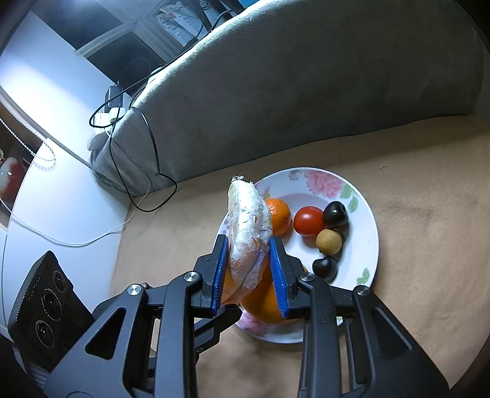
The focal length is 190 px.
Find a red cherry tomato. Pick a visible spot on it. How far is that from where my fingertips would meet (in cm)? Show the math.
Where the fingertips would meet: pixel (247, 245), depth ~ 12.9 cm
Red cherry tomato: pixel (308, 219), depth ~ 17.0 cm
Ahead = object depth - fingertip depth = 17.0 - 12.9 = 4.1 cm
Right of the fingertips ~ 5.7 cm
Down from the fingertips ~ -1.3 cm
Total distance = sqrt(ahead**2 + right**2 + down**2) = sqrt(4.1**2 + 5.7**2 + (-1.3)**2) = 7.1 cm
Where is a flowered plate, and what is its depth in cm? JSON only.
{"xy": [302, 187], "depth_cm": 19.9}
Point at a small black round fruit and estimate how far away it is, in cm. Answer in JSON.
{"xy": [336, 217], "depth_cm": 14.8}
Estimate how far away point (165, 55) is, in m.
0.72
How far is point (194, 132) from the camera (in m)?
0.26
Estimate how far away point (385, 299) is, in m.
0.11
